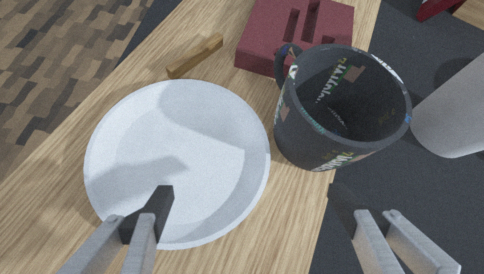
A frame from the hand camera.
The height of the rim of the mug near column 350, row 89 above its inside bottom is 3 inches.
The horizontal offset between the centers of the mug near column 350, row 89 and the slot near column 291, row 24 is 5 inches.
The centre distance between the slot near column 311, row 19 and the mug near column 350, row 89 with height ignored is 6 inches.
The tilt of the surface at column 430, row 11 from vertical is 0°.
